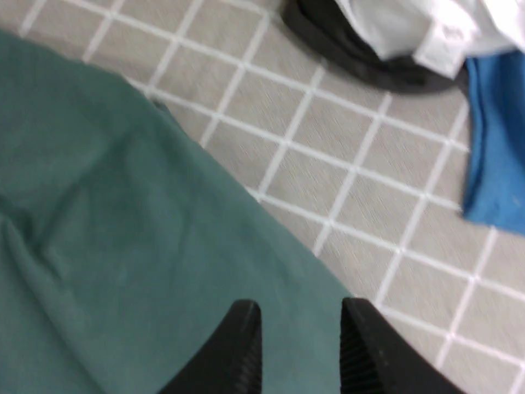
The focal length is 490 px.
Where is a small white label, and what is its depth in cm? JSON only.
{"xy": [440, 52], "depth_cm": 26.4}
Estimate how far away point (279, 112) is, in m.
0.310
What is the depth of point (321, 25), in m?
0.303
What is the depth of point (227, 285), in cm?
28.9
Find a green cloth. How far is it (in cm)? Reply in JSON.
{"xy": [100, 238], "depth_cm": 29.0}
